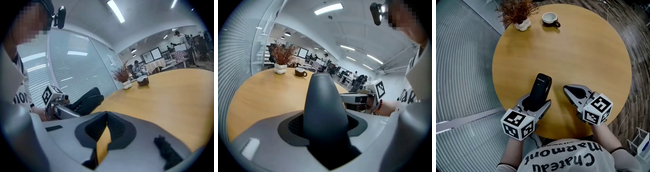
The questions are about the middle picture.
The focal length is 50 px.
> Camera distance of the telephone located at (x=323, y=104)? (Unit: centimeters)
Maybe 8.0 cm.
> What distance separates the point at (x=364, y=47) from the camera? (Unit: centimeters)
About 284.4 cm.
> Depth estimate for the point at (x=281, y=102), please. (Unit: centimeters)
17.8 cm or so.
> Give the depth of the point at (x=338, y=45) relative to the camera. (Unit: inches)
It's roughly 163.9 in from the lens.
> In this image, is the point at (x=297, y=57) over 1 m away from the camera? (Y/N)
Y
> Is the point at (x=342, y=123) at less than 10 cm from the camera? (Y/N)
Y
